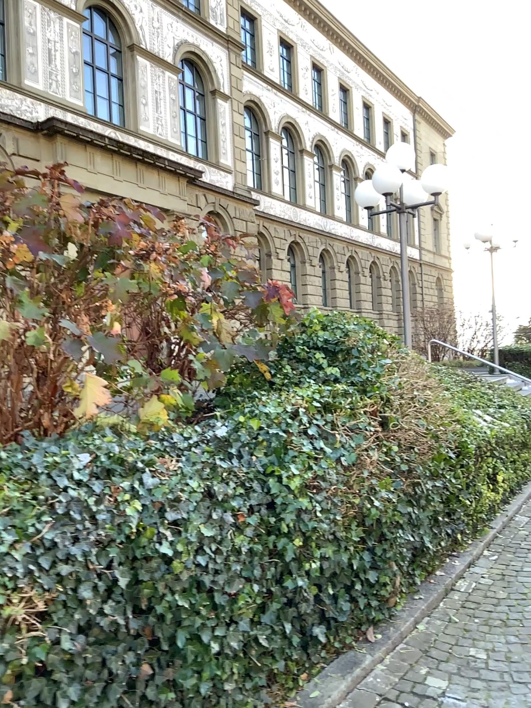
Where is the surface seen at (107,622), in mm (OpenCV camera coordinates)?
(-514, 907, 1932)

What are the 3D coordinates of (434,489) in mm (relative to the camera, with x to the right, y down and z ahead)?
(1252, 1055, 4332)

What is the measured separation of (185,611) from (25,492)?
77 centimetres

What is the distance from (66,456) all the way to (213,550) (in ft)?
2.35

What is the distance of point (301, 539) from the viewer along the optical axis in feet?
9.64

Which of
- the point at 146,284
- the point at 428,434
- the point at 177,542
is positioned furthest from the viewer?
the point at 428,434

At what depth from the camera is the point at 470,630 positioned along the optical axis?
3492 mm

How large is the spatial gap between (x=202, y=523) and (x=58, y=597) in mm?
705

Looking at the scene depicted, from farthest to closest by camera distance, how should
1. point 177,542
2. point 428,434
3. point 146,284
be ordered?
point 428,434 → point 146,284 → point 177,542

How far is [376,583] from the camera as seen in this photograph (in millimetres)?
3469

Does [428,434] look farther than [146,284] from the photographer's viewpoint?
Yes

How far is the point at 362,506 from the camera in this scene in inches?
134

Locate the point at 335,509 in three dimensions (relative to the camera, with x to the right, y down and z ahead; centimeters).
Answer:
(37, 86, 312)

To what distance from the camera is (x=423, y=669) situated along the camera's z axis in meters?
3.06

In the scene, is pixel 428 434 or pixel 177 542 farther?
pixel 428 434

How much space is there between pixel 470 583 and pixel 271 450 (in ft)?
6.91

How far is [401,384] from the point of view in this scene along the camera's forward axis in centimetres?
437

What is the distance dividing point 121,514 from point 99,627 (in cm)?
39

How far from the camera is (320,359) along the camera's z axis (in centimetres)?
405

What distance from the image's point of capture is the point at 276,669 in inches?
104

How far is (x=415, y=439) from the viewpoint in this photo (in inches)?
160

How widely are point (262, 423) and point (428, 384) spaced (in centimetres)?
233
